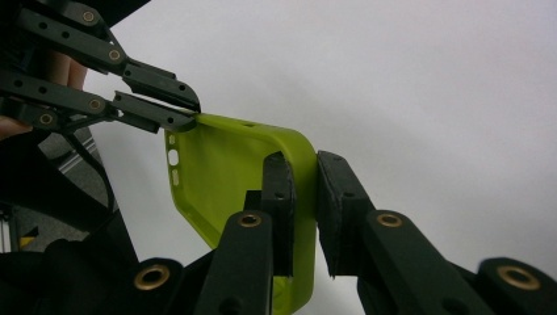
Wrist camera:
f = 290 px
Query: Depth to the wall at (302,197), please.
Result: It's 93 millimeters away.
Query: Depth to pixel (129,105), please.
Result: It's 142 millimeters away.
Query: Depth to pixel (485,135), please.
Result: It's 222 millimeters away.
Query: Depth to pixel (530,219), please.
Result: It's 189 millimeters away.
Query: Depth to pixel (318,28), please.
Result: It's 328 millimeters away.
